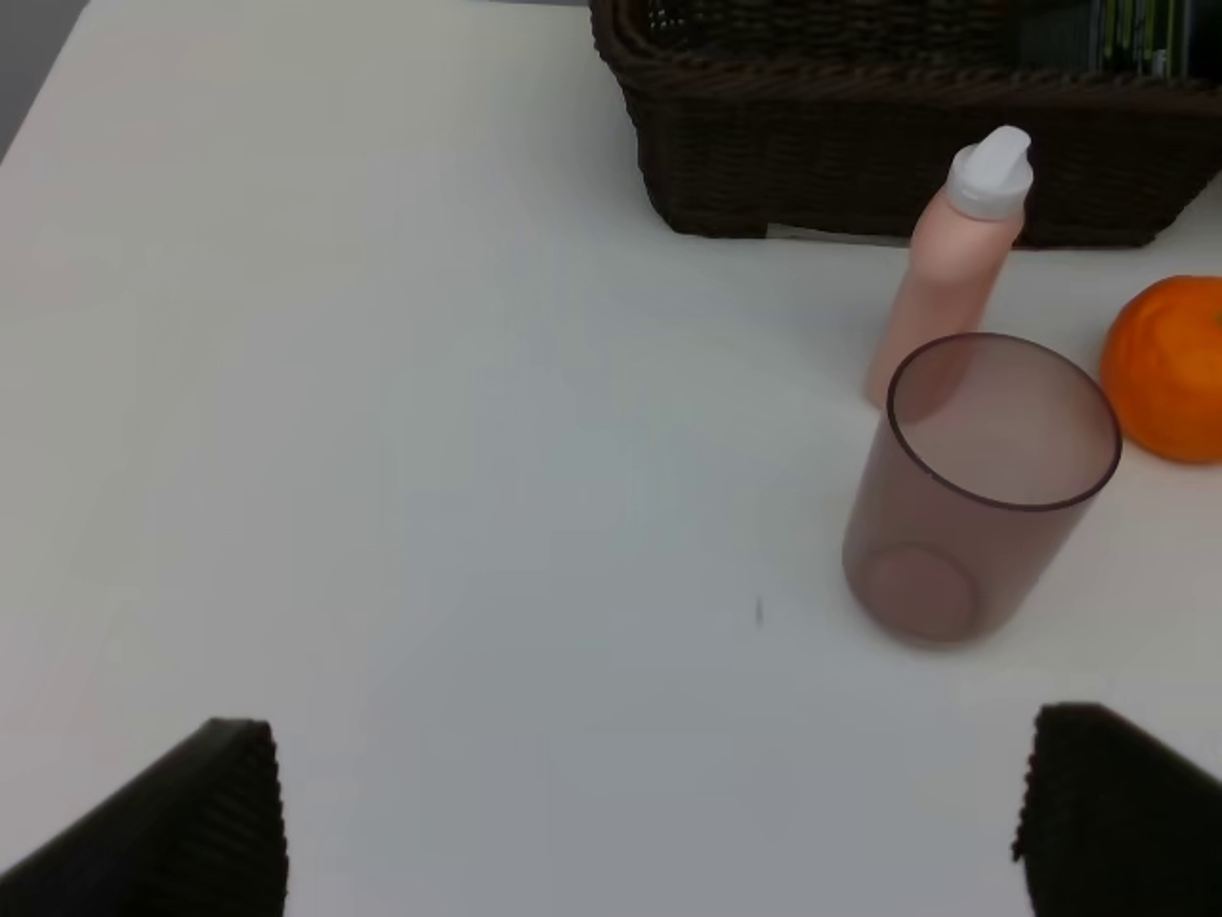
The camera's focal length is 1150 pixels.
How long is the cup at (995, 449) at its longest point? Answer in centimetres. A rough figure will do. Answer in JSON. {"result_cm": 11}
